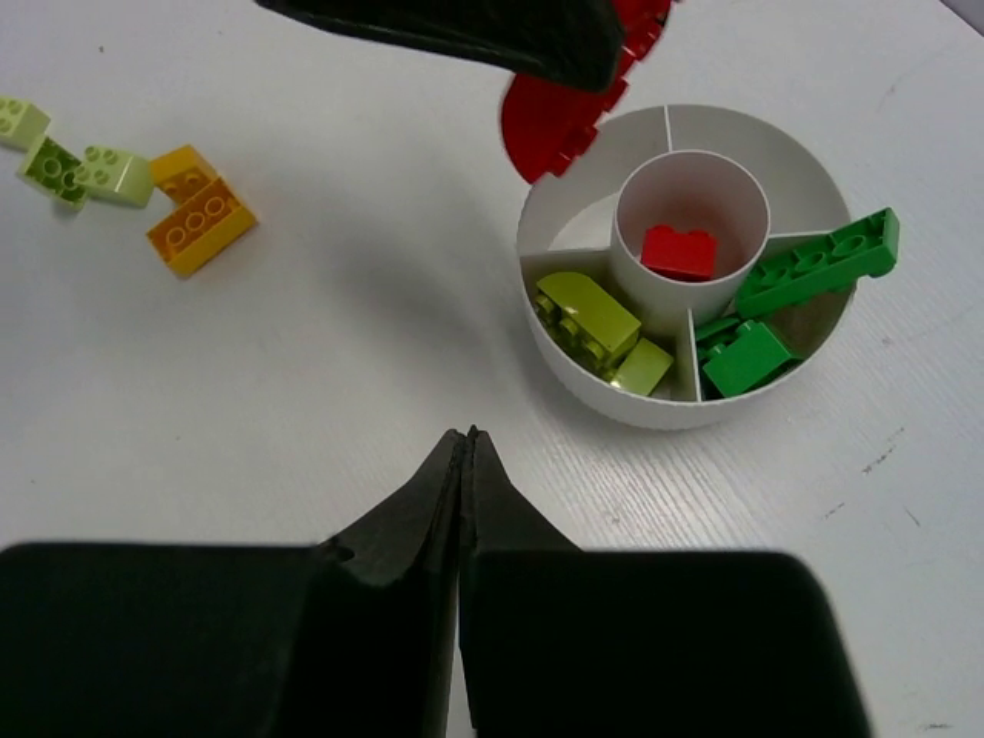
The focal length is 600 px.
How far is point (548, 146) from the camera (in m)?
0.162
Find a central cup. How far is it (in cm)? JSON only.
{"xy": [684, 191], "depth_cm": 26.7}
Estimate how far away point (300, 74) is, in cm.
44.2
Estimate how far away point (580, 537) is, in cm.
33.2
